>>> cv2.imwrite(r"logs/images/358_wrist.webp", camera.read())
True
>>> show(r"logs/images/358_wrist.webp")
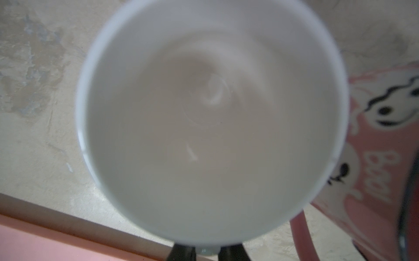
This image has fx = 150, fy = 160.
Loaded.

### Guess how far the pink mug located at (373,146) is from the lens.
approx. 5.1 cm

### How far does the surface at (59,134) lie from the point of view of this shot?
approx. 13.3 cm

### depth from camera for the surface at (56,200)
approx. 14.1 cm

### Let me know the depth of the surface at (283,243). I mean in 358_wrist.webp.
approx. 18.7 cm

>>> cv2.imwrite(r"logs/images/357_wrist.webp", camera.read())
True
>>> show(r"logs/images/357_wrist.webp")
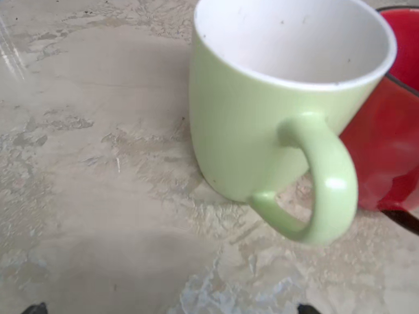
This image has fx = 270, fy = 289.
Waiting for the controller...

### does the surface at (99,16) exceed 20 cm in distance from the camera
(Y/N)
Y

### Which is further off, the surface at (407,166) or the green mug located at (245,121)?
the surface at (407,166)

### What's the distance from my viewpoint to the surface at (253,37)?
approx. 15.8 cm

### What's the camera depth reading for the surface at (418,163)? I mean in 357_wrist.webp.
approx. 14.9 cm

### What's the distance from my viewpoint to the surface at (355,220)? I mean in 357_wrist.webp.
approx. 19.1 cm

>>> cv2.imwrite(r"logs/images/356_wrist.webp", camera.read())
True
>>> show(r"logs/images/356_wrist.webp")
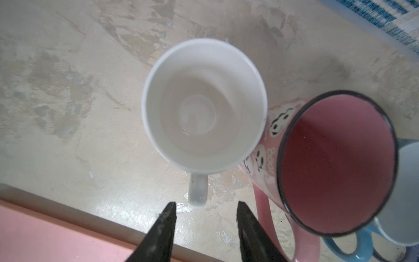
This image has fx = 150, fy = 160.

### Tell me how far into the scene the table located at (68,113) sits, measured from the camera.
approx. 17.6 cm

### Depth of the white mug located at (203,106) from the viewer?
approx. 19.1 cm

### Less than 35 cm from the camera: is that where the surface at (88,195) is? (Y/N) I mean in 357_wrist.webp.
Y

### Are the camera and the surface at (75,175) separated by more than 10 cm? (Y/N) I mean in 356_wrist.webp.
Y

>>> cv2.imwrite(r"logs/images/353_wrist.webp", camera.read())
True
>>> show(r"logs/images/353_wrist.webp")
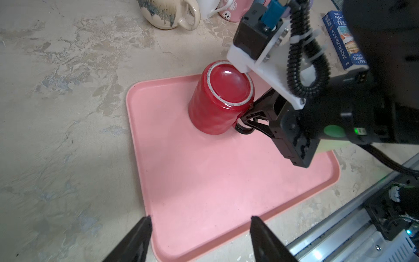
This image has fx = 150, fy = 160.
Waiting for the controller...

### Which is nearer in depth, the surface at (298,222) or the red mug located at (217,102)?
the red mug located at (217,102)

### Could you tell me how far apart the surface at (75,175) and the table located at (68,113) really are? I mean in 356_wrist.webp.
approx. 7.0 cm

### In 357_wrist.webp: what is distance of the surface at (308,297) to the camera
approx. 16.1 cm

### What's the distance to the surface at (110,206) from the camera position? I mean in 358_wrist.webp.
approx. 14.9 cm

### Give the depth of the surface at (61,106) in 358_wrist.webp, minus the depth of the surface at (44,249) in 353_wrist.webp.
-4.9 cm

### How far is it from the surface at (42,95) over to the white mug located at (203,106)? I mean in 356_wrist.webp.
approx. 18.9 cm

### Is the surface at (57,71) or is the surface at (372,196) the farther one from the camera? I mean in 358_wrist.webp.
the surface at (57,71)

